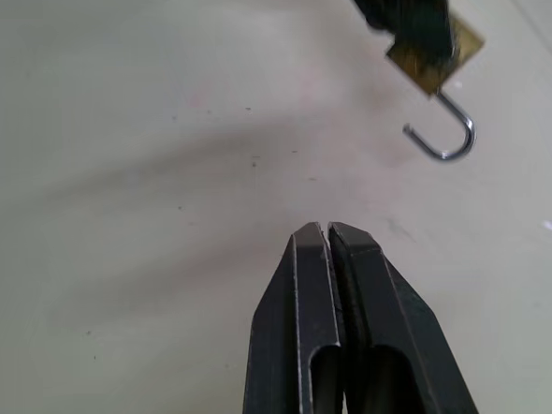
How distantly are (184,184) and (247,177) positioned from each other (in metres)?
0.025

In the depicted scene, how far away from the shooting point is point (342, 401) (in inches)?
2.58

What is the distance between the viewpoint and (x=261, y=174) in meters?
0.154

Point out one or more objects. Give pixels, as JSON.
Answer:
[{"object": "silvery shackle", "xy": [471, 135]}]

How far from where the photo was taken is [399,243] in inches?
6.27

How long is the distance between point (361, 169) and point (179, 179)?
0.080 m

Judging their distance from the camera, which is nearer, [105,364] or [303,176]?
[105,364]

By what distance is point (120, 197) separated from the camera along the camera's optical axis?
0.136 metres

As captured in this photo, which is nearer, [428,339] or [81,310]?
[428,339]

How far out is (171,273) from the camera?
12.8 centimetres

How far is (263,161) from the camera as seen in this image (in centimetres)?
15.7

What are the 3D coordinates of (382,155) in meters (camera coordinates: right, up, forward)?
(0.049, 0.024, 0.171)

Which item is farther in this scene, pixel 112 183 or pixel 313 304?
pixel 112 183

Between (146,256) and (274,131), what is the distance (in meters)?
0.076

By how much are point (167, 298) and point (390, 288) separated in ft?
0.270

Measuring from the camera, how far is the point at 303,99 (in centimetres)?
17.3

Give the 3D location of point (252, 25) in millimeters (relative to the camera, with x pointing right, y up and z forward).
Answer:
(-12, 89, 181)

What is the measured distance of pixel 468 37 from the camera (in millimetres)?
134
